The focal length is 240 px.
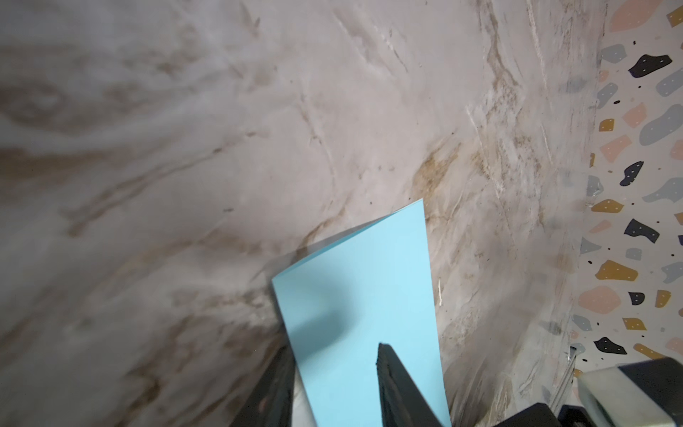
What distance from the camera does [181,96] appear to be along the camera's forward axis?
0.068 meters

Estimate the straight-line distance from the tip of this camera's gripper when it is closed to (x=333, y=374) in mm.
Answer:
23

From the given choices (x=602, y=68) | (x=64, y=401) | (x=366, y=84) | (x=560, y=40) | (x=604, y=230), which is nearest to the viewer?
(x=64, y=401)

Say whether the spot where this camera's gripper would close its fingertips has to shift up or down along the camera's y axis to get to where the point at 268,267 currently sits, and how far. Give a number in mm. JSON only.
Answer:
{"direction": "up", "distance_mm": 36}

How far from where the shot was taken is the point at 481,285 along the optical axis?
20.0 centimetres

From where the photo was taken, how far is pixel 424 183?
0.141 m

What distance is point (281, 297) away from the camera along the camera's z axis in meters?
0.093

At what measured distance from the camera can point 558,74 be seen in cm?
27.0

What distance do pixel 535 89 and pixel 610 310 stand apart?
53.3 centimetres

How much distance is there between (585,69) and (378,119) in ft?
1.415

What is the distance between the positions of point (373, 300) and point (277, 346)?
52mm

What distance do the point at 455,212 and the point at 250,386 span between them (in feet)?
0.496

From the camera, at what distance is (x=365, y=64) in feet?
0.349

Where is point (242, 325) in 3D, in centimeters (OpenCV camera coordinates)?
(-3.3, 3.3, 8.5)

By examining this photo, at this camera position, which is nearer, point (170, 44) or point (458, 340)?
point (170, 44)

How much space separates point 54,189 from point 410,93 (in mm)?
138

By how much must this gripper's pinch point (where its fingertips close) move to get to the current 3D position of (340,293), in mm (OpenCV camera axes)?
(3, -21, 16)

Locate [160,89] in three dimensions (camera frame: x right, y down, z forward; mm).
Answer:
(-48, -35, 66)

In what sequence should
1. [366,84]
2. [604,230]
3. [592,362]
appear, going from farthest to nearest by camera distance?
[592,362]
[604,230]
[366,84]

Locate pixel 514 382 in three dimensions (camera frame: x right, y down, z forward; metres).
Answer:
(0.213, 0.175, 0.285)

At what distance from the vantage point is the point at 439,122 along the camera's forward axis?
0.470 ft

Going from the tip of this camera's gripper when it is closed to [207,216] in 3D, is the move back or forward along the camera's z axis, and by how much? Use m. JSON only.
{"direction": "back", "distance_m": 0.019}

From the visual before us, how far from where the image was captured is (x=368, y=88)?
4.28 inches

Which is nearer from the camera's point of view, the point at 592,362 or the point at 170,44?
the point at 170,44

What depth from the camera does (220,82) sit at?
0.074 meters

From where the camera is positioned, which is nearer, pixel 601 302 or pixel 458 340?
pixel 458 340

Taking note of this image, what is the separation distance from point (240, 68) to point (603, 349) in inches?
31.10
